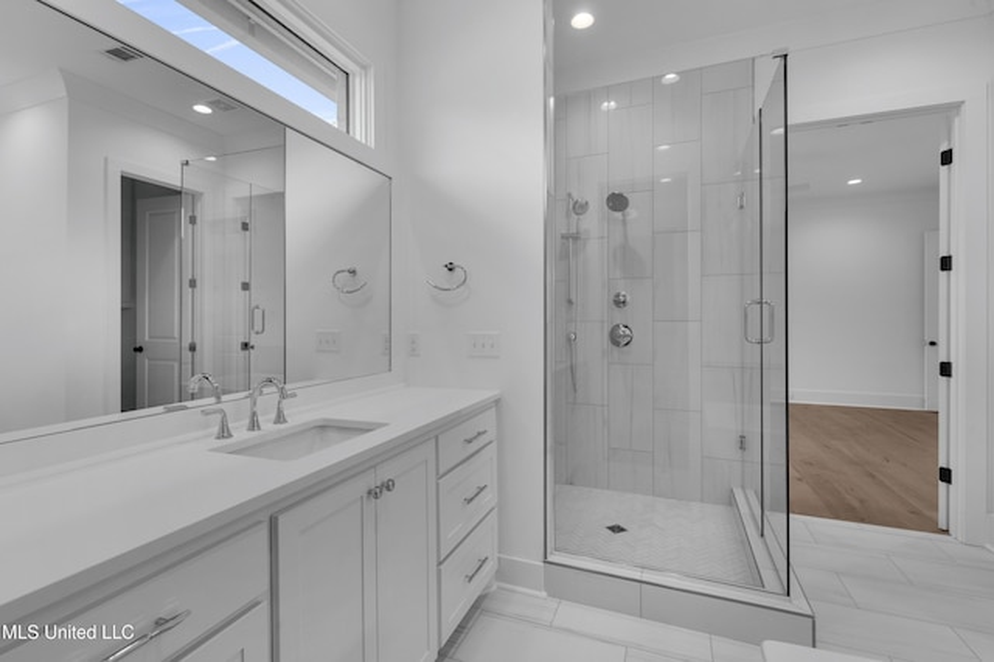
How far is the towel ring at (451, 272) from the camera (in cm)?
228.9
